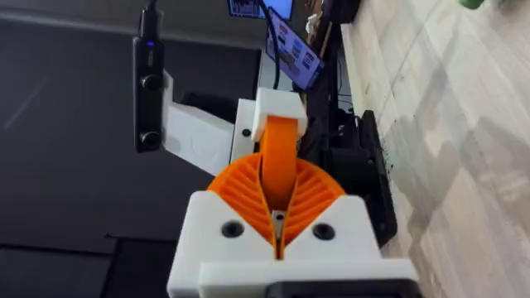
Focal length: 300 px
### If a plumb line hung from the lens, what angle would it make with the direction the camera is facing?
~88°.

